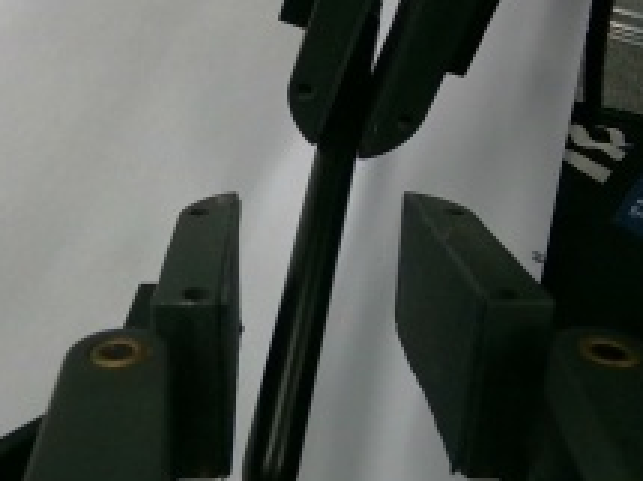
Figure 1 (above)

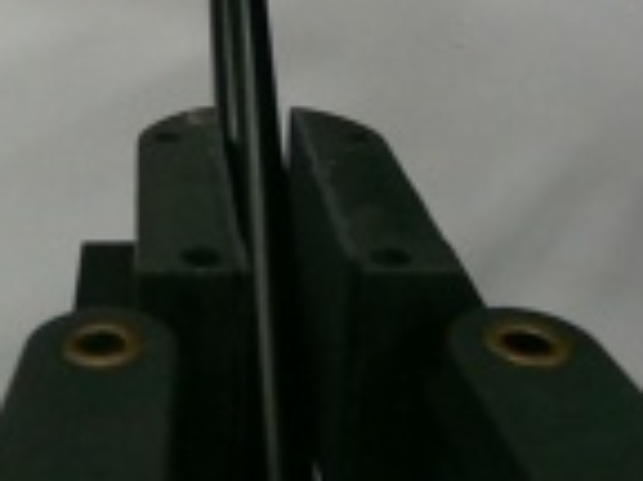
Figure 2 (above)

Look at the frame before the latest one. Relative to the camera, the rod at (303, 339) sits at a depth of 8.7 cm.
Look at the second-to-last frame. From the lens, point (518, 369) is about 6.9 cm away.
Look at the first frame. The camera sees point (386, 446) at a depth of 14.2 cm.
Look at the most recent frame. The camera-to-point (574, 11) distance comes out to 41.2 cm.
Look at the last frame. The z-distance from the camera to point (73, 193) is 26.5 cm.
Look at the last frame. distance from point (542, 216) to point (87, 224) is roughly 13.8 cm
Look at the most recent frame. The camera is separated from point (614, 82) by 37.6 cm.
